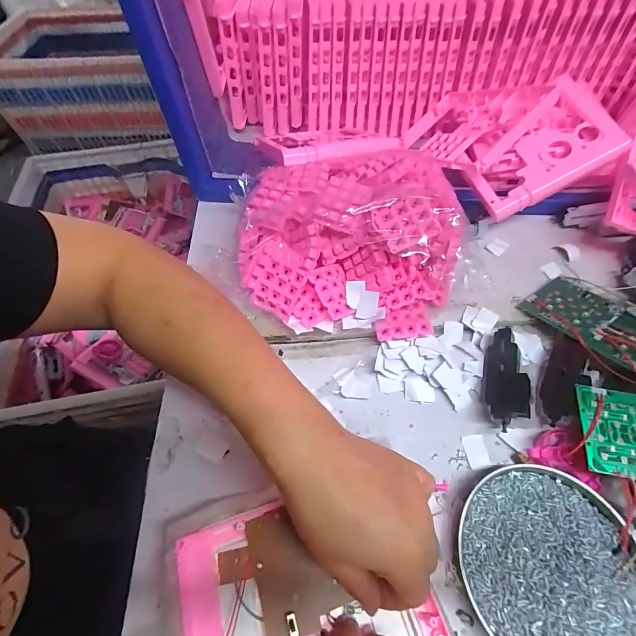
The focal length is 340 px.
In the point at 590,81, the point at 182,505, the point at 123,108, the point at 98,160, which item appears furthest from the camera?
the point at 123,108

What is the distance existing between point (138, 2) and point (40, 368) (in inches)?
30.56

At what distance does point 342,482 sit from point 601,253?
459 mm

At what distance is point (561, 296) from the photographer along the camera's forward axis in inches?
14.88

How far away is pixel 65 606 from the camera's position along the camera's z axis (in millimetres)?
303

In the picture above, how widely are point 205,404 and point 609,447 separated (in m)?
0.361

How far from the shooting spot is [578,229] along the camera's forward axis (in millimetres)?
451

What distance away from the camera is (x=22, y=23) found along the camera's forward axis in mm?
1811

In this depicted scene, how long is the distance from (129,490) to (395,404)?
11.98 inches

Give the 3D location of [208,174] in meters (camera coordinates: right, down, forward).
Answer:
(-0.155, -0.203, 0.484)

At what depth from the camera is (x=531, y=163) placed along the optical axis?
412 mm

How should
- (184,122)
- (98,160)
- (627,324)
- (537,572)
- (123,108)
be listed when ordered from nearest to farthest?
1. (537,572)
2. (627,324)
3. (184,122)
4. (98,160)
5. (123,108)

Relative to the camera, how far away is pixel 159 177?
1.080 metres

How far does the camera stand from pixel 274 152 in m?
0.441

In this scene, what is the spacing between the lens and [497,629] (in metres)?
0.238

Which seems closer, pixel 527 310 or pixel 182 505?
pixel 182 505

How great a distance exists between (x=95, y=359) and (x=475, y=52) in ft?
2.714

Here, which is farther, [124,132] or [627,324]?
[124,132]

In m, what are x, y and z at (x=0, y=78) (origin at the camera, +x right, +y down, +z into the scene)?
(-1.370, -1.032, 1.469)

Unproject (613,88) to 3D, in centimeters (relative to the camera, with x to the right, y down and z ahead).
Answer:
(41.4, -32.2, 47.8)

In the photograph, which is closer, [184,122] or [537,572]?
[537,572]

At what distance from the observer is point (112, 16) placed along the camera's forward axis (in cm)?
171.0

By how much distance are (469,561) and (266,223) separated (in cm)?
35.1
